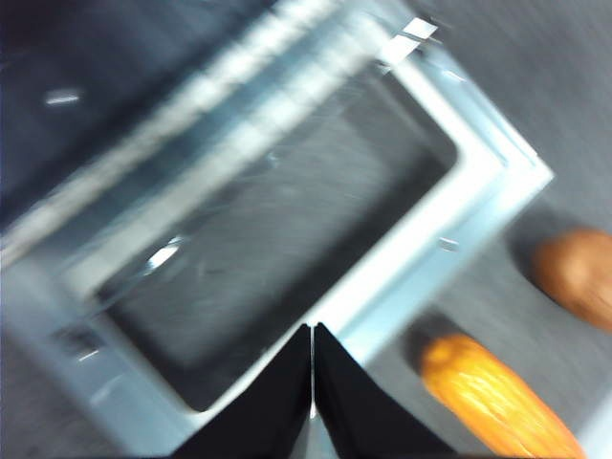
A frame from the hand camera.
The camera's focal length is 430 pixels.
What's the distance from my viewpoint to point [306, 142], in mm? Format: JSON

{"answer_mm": 297}

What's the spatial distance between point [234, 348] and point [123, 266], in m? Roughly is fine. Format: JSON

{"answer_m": 0.09}

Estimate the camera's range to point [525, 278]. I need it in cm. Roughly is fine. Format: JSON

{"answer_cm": 31}

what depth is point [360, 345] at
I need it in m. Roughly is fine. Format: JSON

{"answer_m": 0.29}

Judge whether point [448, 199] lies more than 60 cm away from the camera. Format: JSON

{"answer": false}

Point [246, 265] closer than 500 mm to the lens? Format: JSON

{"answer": true}

